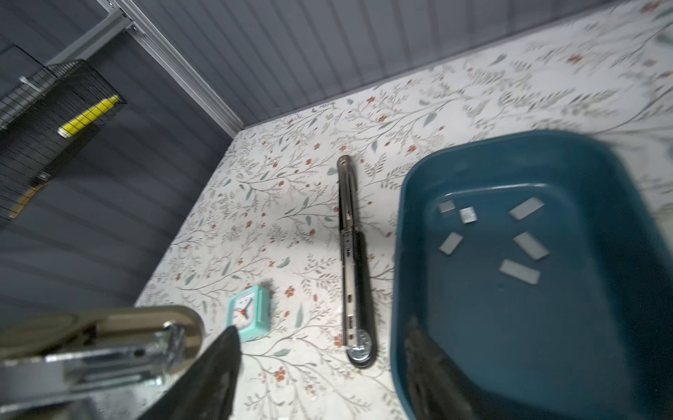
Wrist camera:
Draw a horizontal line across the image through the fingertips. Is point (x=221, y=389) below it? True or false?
True.
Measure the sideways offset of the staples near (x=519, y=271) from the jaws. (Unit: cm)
I'd say 18.5 cm right.
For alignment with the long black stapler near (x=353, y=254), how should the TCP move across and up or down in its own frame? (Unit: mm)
Move the gripper 40 mm right and 98 mm down.
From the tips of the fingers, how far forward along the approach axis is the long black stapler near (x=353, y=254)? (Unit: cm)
Looks like 17.5 cm.
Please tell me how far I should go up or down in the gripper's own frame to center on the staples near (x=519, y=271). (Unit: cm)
The up/down offset of the staples near (x=519, y=271) from the tool axis, in the gripper's frame, is 6.4 cm down.
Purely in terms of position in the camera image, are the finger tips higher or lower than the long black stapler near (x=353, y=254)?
In the camera image, the finger tips appear lower than the long black stapler near (x=353, y=254).
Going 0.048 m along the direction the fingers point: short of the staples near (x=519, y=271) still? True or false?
True
